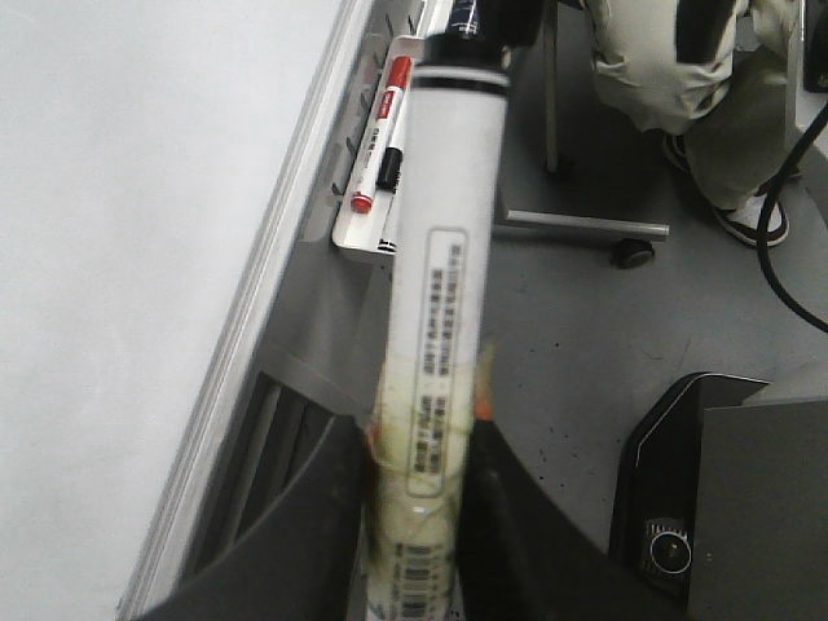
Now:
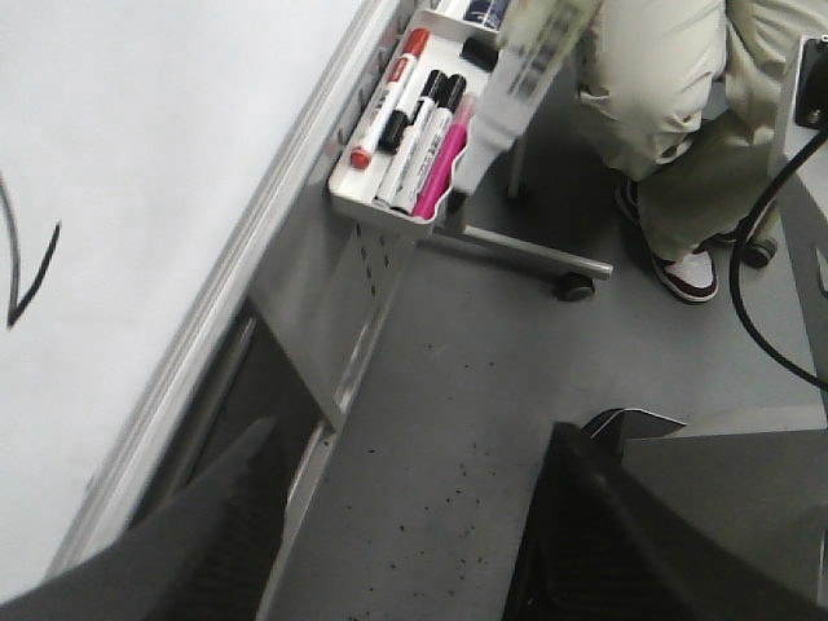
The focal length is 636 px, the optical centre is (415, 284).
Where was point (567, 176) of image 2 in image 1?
[608, 137]
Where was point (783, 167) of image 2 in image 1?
[798, 139]
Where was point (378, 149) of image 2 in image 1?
[378, 190]
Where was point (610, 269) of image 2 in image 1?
[666, 230]
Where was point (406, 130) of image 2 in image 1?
[402, 166]
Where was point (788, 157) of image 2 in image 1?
[802, 129]
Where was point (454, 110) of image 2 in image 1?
hidden
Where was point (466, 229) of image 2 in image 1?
[509, 214]
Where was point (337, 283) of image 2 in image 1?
[366, 320]
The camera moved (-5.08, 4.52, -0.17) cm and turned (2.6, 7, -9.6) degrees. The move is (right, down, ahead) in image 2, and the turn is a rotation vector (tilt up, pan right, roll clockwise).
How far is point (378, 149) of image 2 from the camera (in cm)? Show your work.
Match in image 1: (378, 190)
Lens distortion: small
Without the rotation = (378, 190) rotated by (-2.6, -7, 9.6) degrees = (314, 207)
Parallax in x = 314 - 378 = -64 px
Pixels from centre = 314 - 415 = -101 px
Depth = (focal length * move right - pixels from centre * move ahead) / parallax = (636 * (-5.08) - (-101) * (-0.17)) / (-64) = (-3230.88 - 17.17) / (-64) = -3248.05 / (-64) = 50.8 cm
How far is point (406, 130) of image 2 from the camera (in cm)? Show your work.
Match in image 1: (402, 166)
Lens distortion: small
Without the rotation = (402, 166) rotated by (-2.6, -7, 9.6) degrees = (342, 188)
Parallax in x = 342 - 406 = -64 px
Pixels from centre = 342 - 415 = -73 px
Depth = (focal length * move right - pixels from centre * move ahead) / parallax = (636 * (-5.08) - (-73) * (-0.17)) / (-64) = (-3230.88 - 12.41) / (-64) = -3243.29 / (-64) = 50.7 cm
